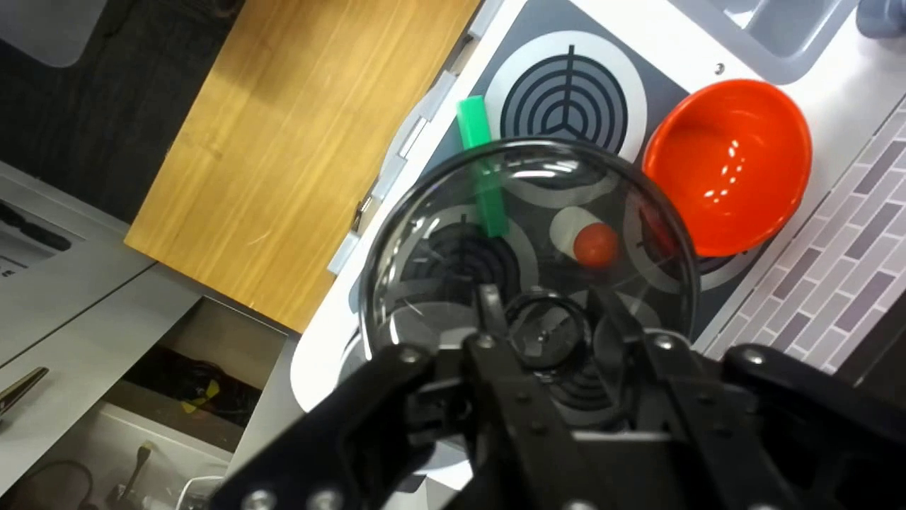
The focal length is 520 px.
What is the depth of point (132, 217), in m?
1.153
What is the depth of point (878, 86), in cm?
38.6
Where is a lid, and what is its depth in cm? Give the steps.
Position in the image: (514, 218)
Edge pixels: (374, 241), (695, 266)
Apparent size = sqrt((695 - 374)^2 + (266 - 241)^2) = 322 px
Physical size ≈ 12.2 cm
Depth = focal length * physical size / apparent size = 520 * 12.2 / 322 = 19.7 cm
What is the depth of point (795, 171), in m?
0.331
